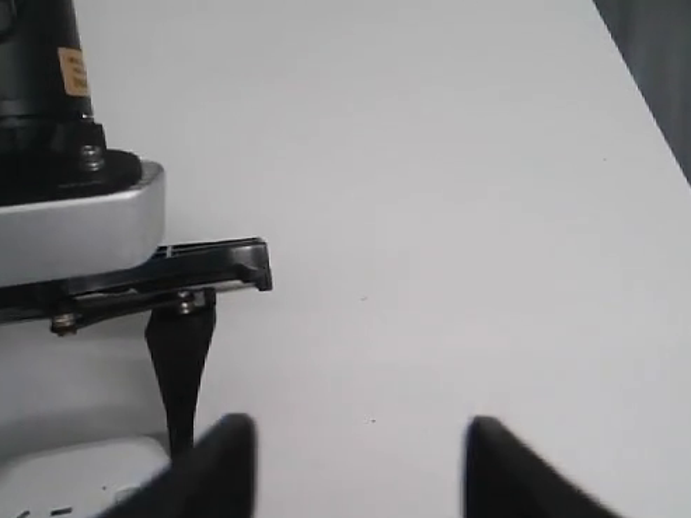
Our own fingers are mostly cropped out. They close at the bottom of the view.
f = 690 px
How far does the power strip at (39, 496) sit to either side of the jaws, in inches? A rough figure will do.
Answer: It's 5 in to the left.
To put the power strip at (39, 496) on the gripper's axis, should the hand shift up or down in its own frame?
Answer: You'd move down.
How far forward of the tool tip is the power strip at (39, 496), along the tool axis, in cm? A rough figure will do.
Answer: About 12 cm.
